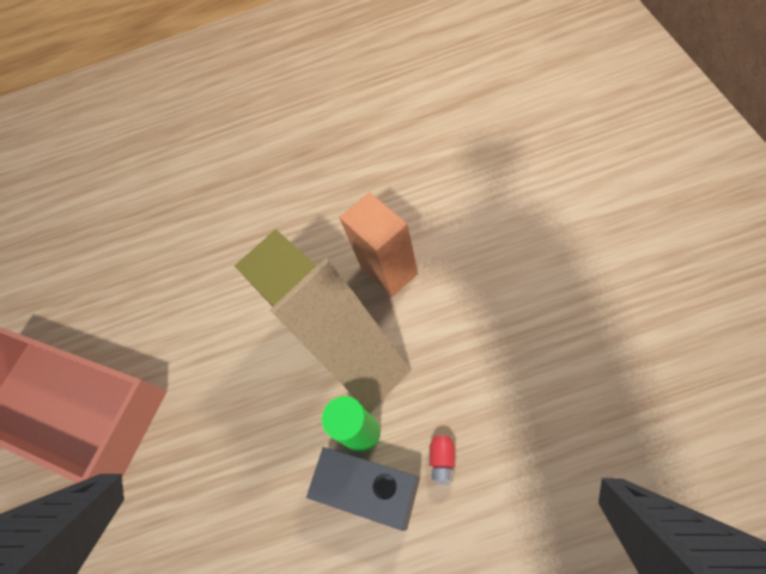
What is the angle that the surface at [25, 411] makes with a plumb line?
90 deg.
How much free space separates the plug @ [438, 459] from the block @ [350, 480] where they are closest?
1cm.
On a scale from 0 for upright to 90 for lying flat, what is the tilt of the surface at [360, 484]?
90 deg.
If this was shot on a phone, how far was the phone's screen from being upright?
63 deg.
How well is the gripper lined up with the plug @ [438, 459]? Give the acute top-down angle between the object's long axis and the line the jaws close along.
88 deg.
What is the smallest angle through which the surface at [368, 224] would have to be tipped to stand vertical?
90 deg.
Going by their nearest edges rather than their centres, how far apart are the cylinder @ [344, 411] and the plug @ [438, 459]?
5cm.
